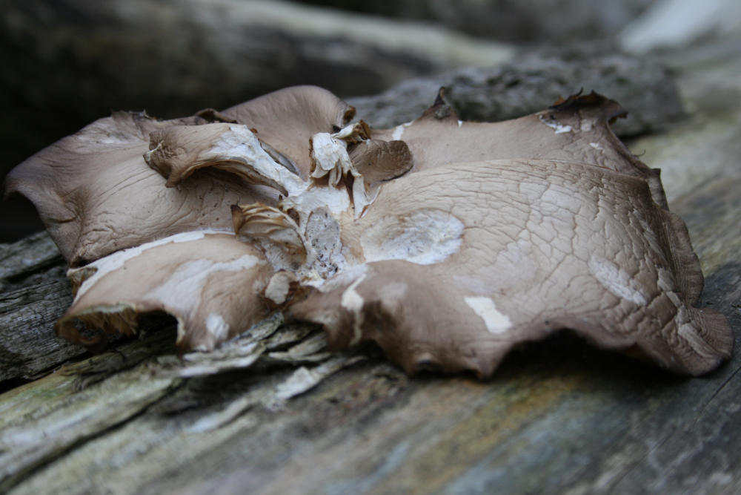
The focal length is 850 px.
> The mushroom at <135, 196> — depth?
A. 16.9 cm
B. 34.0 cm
A
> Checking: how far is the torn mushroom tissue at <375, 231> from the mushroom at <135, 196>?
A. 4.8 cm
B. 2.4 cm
A
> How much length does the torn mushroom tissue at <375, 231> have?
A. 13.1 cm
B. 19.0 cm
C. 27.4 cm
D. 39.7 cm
A
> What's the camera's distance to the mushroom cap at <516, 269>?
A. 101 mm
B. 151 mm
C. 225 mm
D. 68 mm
B
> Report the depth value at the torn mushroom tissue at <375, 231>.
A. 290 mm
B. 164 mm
B
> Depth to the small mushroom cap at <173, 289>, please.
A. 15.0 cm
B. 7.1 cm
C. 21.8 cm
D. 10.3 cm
A
